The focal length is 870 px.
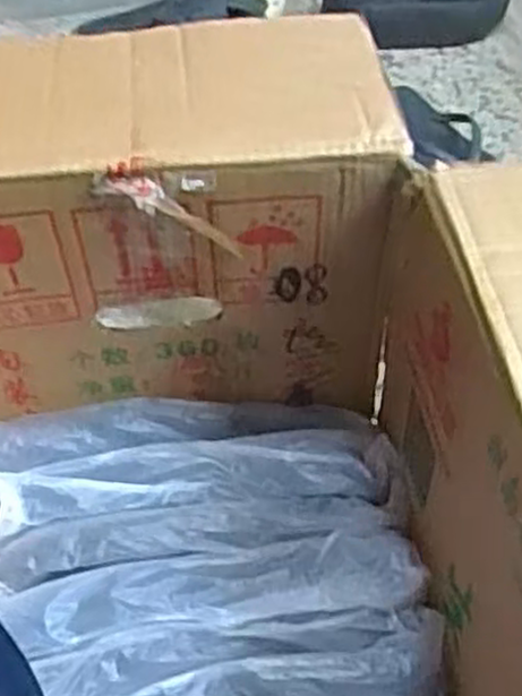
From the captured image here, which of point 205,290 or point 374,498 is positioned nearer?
point 205,290

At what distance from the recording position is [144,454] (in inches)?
22.95

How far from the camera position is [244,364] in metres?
0.593

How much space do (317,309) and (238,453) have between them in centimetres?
11.4

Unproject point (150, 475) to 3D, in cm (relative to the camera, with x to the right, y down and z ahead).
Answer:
(-7.3, 8.5, 57.5)

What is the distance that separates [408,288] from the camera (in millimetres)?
561

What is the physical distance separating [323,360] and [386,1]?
63.3cm

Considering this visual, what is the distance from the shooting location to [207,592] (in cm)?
52.8

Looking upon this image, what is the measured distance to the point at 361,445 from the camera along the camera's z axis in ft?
1.985

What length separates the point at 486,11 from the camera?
1.097 m

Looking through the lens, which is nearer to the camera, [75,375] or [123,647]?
[123,647]

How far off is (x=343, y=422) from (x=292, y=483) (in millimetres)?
63

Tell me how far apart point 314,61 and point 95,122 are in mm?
134

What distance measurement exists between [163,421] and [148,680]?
0.180m

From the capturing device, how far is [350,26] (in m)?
0.564

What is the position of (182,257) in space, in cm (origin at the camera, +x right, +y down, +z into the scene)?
(-4.4, -5.0, 51.5)

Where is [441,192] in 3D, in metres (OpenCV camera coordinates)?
(0.093, -0.079, 0.456)

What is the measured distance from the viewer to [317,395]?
0.621 metres

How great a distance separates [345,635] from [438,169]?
27.7cm

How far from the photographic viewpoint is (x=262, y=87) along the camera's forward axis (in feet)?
1.733
